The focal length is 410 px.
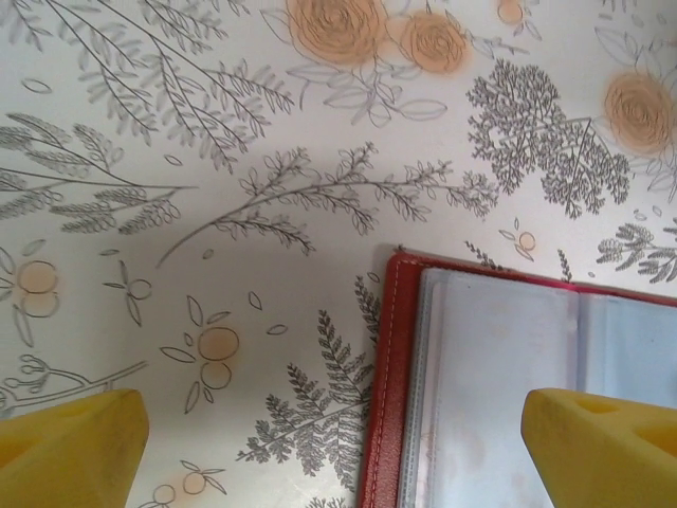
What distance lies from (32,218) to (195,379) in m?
0.071

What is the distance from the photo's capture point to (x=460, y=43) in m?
0.172

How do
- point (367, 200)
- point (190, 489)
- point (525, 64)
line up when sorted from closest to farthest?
1. point (190, 489)
2. point (367, 200)
3. point (525, 64)

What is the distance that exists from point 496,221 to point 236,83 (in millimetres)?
113

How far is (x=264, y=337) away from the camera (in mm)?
139

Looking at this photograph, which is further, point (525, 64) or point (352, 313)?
point (525, 64)

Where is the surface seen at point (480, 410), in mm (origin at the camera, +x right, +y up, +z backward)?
(52, -58, -154)

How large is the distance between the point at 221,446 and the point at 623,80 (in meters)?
0.231

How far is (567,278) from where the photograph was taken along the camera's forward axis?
171mm

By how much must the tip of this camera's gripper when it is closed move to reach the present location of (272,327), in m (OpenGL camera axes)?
(-0.025, 0.010, -0.046)

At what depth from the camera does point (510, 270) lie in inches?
6.49

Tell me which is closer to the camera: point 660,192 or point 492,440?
point 492,440

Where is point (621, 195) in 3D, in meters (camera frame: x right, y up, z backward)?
(0.125, 0.027, -0.183)

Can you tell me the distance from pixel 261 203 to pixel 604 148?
154mm

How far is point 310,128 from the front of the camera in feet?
0.498

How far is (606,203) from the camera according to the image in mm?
180

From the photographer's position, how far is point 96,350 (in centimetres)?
12.7

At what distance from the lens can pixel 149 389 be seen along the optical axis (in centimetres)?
12.9

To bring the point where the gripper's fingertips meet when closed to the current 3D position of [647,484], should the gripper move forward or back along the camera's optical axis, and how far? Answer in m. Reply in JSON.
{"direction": "back", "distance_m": 0.030}

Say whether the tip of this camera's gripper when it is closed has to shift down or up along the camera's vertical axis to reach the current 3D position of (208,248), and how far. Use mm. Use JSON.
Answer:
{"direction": "up", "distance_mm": 37}

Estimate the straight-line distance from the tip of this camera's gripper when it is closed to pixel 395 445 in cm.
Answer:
6.2

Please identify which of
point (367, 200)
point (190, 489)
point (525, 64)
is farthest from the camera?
point (525, 64)

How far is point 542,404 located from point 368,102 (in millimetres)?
120

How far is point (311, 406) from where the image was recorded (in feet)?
0.459

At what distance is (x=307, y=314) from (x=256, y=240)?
0.031 metres

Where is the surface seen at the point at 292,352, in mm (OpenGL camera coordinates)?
(-17, -33, -141)

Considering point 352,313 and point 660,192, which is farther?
point 660,192
